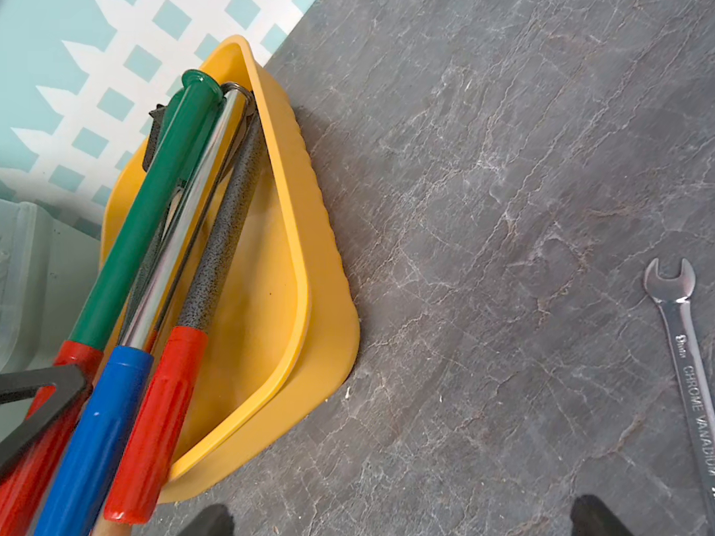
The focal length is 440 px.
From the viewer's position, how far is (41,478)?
277mm

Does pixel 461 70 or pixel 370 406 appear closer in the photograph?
pixel 370 406

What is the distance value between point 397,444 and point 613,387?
0.415 feet

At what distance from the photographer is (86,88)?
1.827ft

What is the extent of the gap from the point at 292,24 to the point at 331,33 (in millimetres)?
134

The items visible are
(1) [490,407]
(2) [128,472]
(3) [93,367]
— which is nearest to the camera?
(1) [490,407]

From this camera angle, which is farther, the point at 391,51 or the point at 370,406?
the point at 391,51

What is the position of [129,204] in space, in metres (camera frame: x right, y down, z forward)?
(-0.250, -0.065, 0.522)

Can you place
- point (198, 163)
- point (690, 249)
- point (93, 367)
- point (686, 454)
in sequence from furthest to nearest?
point (198, 163)
point (93, 367)
point (690, 249)
point (686, 454)

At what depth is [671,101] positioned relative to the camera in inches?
8.70

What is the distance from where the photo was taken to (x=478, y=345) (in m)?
0.25

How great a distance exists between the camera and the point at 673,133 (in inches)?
8.47

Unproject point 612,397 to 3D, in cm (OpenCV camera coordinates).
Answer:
(12.0, 5.7, 19.5)

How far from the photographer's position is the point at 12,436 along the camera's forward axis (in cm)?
27.2

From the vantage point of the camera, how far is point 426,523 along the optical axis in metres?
0.24

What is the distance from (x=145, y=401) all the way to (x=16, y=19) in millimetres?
434

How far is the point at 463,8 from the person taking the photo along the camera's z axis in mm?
350

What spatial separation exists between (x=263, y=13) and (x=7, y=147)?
33.8cm

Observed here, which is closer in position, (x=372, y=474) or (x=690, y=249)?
(x=690, y=249)

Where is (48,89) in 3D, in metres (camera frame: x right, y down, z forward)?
(-0.345, -0.187, 0.545)

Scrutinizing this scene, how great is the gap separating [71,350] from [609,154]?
35.6 cm

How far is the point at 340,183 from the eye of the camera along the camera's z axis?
380 millimetres

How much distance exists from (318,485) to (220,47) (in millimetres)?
378
